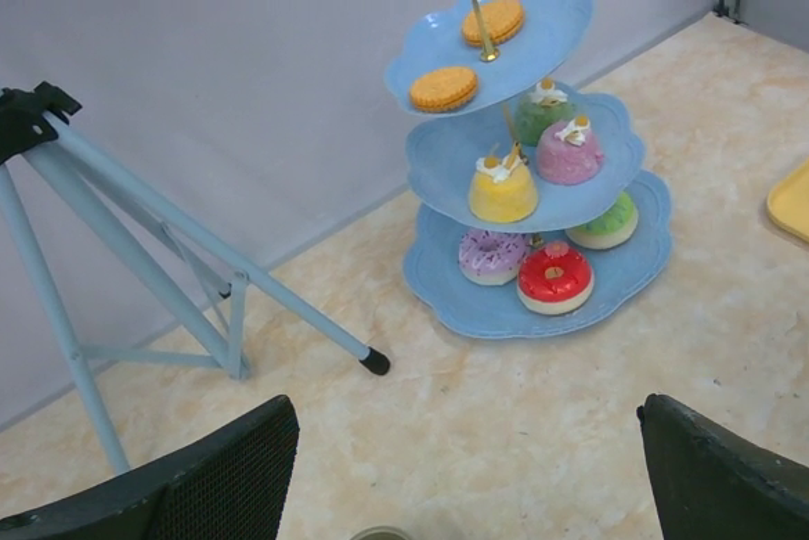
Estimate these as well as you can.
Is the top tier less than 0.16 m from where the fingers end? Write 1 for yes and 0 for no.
0

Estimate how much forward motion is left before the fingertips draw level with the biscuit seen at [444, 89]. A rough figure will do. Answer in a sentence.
In the pointing direction, the distance still to close between the jaws and the biscuit seen at [444, 89] is 0.31 m.

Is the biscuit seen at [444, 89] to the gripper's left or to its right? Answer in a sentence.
To bring the tool in line with the biscuit seen at [444, 89], nudge it left.

